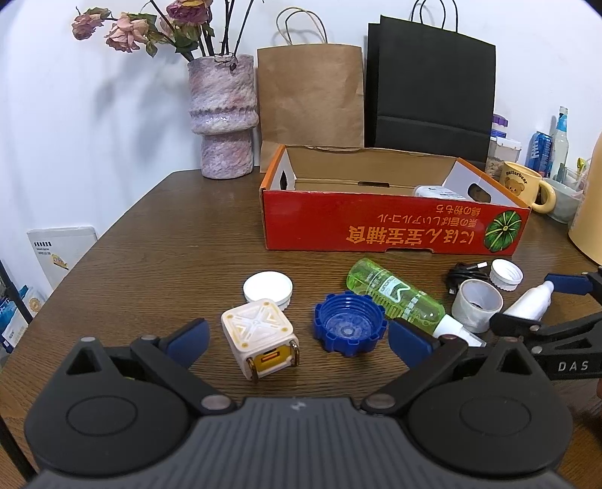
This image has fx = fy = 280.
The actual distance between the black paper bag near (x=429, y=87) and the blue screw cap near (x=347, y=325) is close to 46.9 cm.
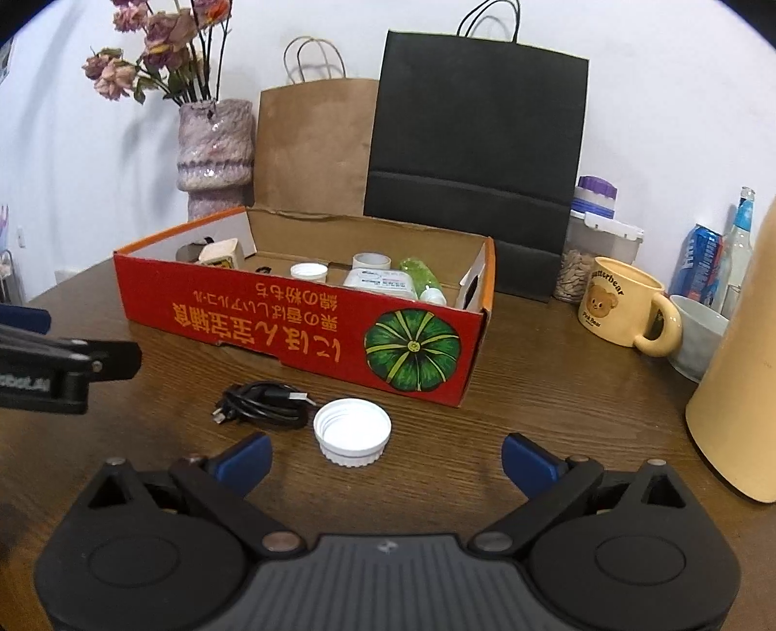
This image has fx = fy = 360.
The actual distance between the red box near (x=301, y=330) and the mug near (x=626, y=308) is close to 33.4 cm.
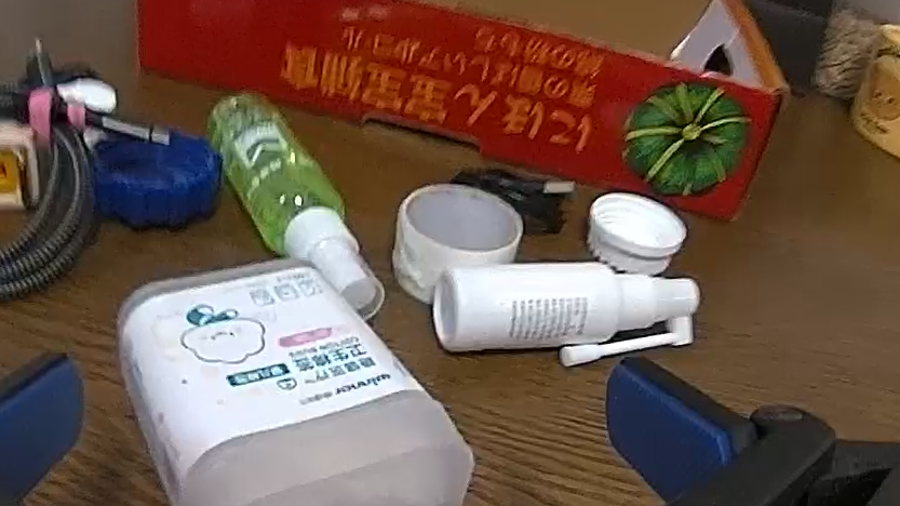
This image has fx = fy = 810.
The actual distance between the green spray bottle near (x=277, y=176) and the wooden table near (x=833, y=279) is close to 26.7 cm.
